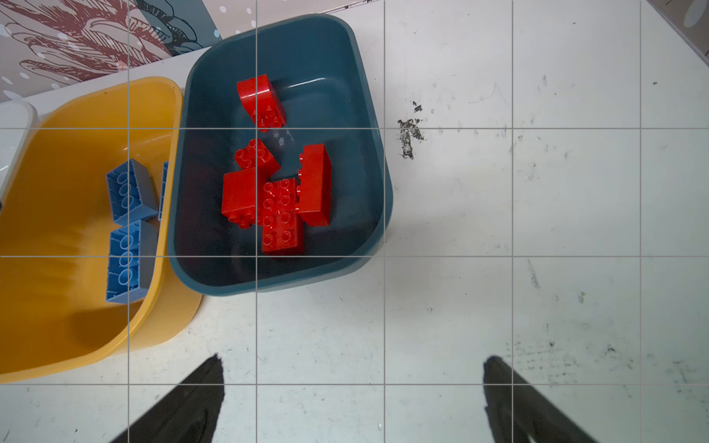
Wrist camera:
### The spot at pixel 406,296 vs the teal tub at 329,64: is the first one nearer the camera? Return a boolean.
True

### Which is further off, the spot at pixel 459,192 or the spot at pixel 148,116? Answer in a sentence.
Comparing the spot at pixel 459,192 with the spot at pixel 148,116, the object at greater depth is the spot at pixel 148,116.

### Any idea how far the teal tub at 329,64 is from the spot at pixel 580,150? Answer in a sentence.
The actual distance between the teal tub at 329,64 and the spot at pixel 580,150 is close to 0.257 m.

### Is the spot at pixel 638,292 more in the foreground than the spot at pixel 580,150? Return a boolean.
True

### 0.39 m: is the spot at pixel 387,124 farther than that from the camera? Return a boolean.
False

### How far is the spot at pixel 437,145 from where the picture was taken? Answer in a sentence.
The range from the camera to the spot at pixel 437,145 is 0.257 m.

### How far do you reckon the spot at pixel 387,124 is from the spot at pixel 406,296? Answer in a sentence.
A straight line from the spot at pixel 387,124 to the spot at pixel 406,296 would be 0.165 m long.

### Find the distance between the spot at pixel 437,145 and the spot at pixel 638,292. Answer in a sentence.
A straight line from the spot at pixel 437,145 to the spot at pixel 638,292 would be 0.184 m long.

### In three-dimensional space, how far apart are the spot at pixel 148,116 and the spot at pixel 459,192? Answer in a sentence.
The distance from the spot at pixel 148,116 to the spot at pixel 459,192 is 0.338 m.

